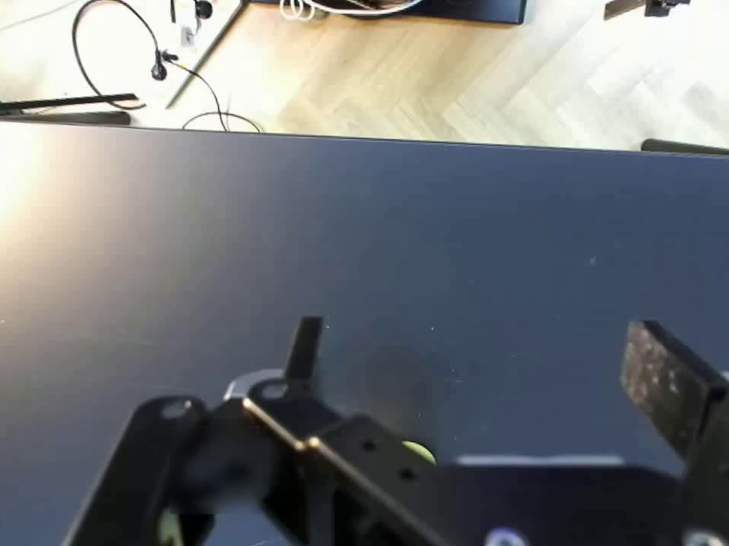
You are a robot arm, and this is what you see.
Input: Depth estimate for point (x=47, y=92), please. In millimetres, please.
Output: Approximately 1453 millimetres.
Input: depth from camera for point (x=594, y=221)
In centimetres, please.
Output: The depth is 60.5 centimetres.
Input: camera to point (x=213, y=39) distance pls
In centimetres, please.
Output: Roughly 131.8 centimetres from the viewpoint.
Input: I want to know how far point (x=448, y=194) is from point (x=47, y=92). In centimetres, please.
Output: Just about 130.1 centimetres.
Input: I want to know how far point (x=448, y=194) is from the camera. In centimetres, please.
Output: Depth: 60.2 centimetres.
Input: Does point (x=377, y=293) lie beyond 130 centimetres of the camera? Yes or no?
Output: no
